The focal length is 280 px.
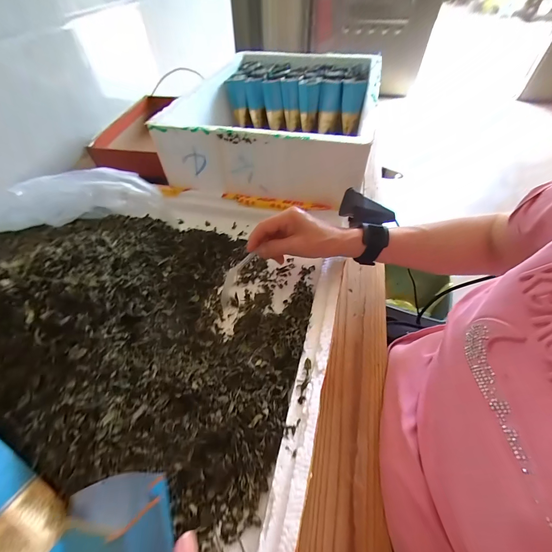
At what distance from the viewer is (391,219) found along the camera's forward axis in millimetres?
405

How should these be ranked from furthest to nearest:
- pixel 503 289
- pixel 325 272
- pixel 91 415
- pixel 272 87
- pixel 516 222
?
1. pixel 272 87
2. pixel 325 272
3. pixel 516 222
4. pixel 91 415
5. pixel 503 289

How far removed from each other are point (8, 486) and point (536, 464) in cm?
36.1

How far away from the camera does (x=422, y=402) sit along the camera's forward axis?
0.269 metres

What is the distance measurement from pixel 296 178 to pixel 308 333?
0.270 meters

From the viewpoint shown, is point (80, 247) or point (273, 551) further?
point (80, 247)

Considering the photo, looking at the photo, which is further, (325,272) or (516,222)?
(325,272)

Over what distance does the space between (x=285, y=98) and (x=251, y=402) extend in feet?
2.327

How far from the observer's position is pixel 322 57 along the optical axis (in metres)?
0.699

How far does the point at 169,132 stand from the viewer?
43.8 centimetres

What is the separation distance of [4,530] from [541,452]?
36.0cm

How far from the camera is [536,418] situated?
0.159 meters

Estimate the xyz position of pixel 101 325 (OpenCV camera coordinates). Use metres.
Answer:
(-0.179, 0.051, 0.283)

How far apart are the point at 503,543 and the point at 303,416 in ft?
0.526

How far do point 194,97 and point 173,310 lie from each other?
467mm

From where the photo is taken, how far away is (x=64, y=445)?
0.226 m

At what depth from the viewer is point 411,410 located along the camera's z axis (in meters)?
0.279

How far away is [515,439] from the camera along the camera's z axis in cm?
16.3

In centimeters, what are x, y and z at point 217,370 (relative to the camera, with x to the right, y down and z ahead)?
(-6.5, 10.5, 30.8)

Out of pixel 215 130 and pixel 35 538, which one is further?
pixel 215 130

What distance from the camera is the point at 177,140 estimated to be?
0.448 m

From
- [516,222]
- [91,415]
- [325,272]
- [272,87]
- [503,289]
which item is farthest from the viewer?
[272,87]

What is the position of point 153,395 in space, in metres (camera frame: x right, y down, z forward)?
(-0.121, 0.118, 0.273)
